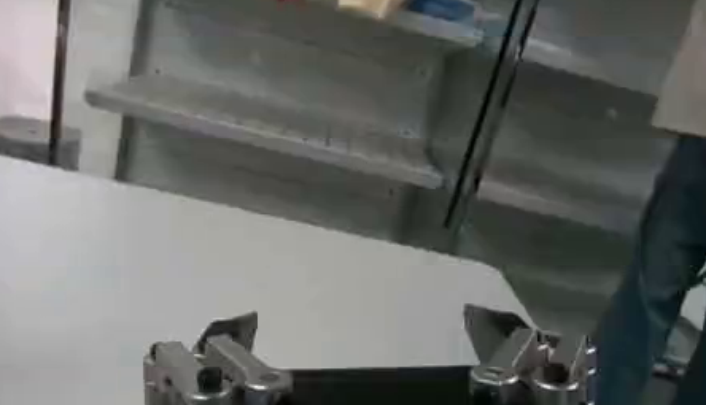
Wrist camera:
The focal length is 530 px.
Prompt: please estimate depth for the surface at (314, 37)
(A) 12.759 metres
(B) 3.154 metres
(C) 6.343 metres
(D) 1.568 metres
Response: D

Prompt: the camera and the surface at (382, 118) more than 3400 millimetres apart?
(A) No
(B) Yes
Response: A

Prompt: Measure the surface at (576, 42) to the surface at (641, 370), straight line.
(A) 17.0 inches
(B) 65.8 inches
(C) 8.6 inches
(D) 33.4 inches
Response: D

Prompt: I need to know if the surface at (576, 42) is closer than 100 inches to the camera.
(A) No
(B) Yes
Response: B

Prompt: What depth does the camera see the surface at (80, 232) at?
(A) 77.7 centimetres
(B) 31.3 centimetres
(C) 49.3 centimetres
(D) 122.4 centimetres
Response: C

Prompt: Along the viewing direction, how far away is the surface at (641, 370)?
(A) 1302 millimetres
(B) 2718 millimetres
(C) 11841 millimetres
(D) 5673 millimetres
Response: A

